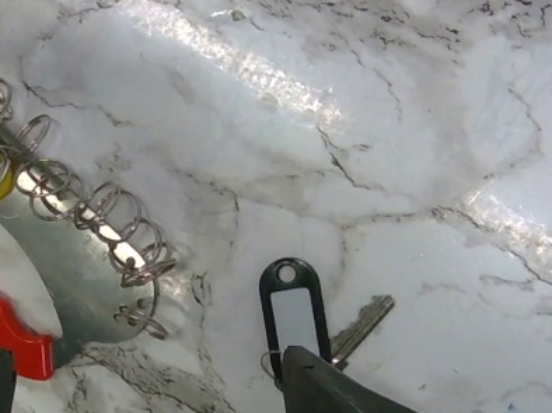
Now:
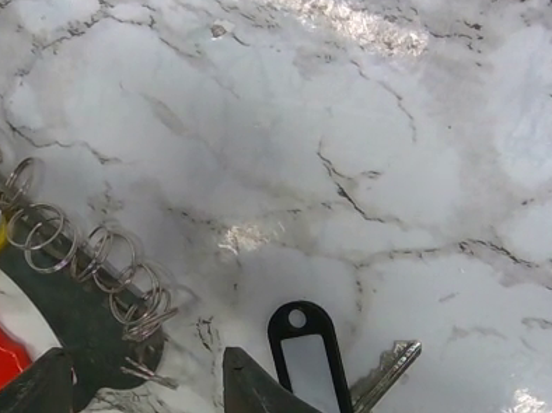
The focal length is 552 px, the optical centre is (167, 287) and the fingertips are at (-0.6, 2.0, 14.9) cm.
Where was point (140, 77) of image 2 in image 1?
[161, 50]
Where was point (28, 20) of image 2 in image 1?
out of view
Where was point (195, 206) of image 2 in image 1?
[200, 169]
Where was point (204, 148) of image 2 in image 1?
[214, 117]
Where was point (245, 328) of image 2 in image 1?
[237, 282]
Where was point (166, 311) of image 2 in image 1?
[162, 266]
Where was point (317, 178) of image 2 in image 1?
[314, 148]
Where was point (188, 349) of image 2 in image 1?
[179, 303]
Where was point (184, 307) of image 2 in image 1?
[180, 262]
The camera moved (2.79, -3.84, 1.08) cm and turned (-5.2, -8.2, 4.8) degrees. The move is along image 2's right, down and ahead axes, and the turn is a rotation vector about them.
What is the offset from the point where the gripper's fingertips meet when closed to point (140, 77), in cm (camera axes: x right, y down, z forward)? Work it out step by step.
In image 1: (161, 50)
Lens distortion: small
With the camera's turn undone = (161, 50) rotated by (5.2, 8.2, -4.8) degrees = (219, -16)
Disparity in y = -16 - 77 = -93 px
Pixels from centre = -16 - 287 = -303 px
Depth = (focal length × move down - pixels from centre × move ahead) / disparity = (552 × (-3.84) - (-303) × 1.08) / (-93) = (-2119.68 - (-327.24)) / (-93) = -1792.44 / (-93) = 19.3 cm
Right of the camera = (x - centre x) × depth / focal length = (140 - 167) × 19.3 / 552 = -0.9 cm
Down from the camera = (y - centre y) × depth / focal length = (77 - 287) × 19.3 / 552 = -7.3 cm
From the fingertips = (right, down, depth) - fingertips = (-0.9, -7.3, 19.3) - (-0.6, 2.0, 14.9) = (-0.3, -9.3, 4.4) cm
If I closed now, would that point be between the fingertips? no
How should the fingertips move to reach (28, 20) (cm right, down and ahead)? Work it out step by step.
In image 1: out of view, so can't triangulate
Depth by eye ≈ 20.5 cm
Right of the camera = (x - centre x) × depth / focal length = (28 - 167) × 20.5 / 552 = -5.2 cm
Down from the camera = (y - centre y) × depth / focal length = (20 - 287) × 20.5 / 552 = -9.9 cm
From the fingertips = (right, down, depth) - fingertips = (-5.2, -9.9, 20.5) - (-0.6, 2.0, 14.9) = (-4.6, -11.9, 5.6) cm
If I closed now, would that point be between the fingertips? no
